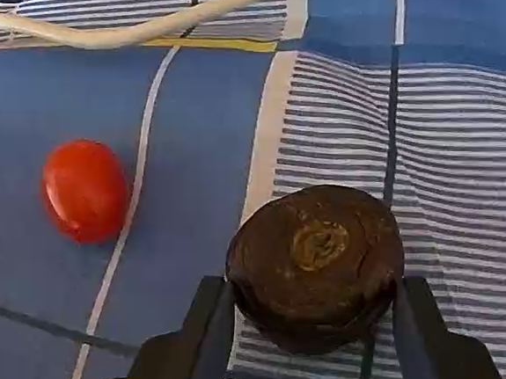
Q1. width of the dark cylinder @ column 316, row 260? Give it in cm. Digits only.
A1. 3.8

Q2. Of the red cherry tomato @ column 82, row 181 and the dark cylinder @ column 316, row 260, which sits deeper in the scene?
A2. red cherry tomato

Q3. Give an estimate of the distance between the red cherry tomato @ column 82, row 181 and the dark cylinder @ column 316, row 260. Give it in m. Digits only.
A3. 0.073

